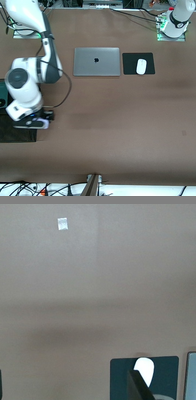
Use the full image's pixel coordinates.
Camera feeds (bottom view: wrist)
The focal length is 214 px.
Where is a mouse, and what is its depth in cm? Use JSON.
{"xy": [143, 368], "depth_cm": 61.9}
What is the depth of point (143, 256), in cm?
57.8
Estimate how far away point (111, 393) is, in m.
0.643
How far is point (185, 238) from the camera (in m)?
0.573
